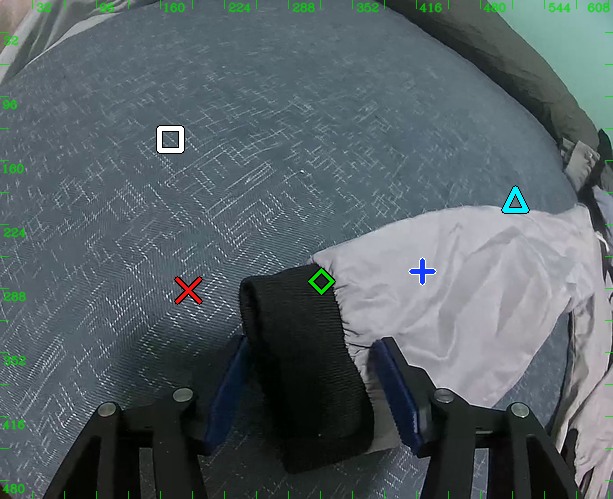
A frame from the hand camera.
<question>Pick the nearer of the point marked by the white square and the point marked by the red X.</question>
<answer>the point marked by the red X</answer>
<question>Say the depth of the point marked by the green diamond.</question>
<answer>113 millimetres</answer>
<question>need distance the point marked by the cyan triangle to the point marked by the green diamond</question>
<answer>310 millimetres</answer>
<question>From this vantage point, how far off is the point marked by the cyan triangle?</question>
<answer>270 millimetres</answer>
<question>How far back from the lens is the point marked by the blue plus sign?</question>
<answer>145 millimetres</answer>
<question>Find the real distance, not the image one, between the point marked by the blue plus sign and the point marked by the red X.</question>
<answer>123 millimetres</answer>
